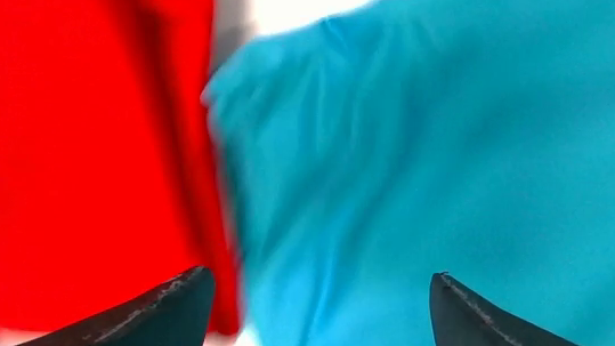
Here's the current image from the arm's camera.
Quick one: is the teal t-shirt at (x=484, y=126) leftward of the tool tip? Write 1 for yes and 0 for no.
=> 0
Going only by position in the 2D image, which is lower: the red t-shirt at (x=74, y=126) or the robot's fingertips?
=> The robot's fingertips are lower in the 2D image.
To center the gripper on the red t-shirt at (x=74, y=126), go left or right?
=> The answer is left.
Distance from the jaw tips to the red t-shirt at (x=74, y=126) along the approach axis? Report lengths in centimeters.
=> 8.4 centimeters more.
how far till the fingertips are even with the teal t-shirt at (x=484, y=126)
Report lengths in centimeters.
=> 8.5 centimeters more.
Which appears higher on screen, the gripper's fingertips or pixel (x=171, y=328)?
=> In the photo, the gripper's fingertips appear higher than pixel (x=171, y=328).
